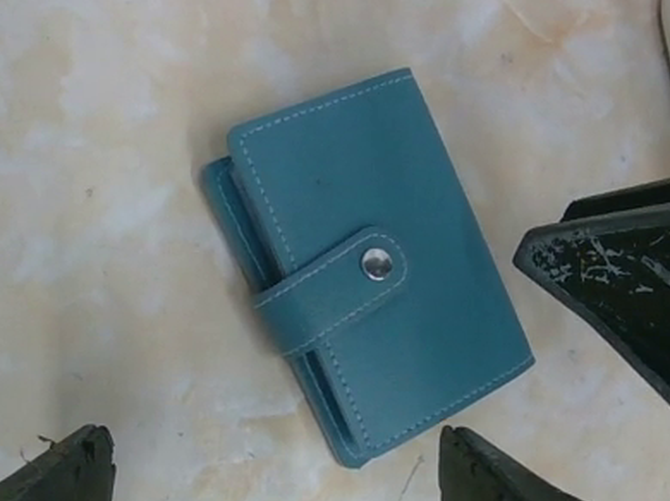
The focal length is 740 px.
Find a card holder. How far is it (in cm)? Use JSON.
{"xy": [334, 191], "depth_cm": 21.7}
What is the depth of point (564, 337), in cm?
27.8
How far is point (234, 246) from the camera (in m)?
0.223
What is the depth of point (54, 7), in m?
0.205
